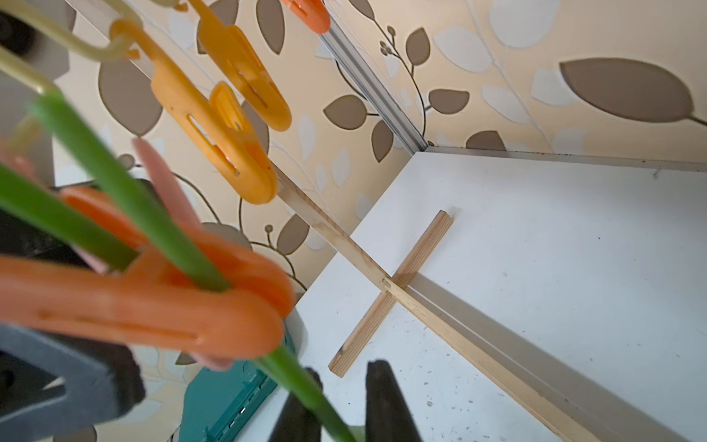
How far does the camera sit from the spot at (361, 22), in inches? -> 20.6 inches
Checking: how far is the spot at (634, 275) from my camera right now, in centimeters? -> 29.4 centimeters
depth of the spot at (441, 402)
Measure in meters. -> 0.342 meters
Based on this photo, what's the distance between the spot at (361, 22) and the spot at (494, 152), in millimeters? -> 301 millimeters
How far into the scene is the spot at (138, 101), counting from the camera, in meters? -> 0.527 meters
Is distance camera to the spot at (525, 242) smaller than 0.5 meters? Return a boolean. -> true
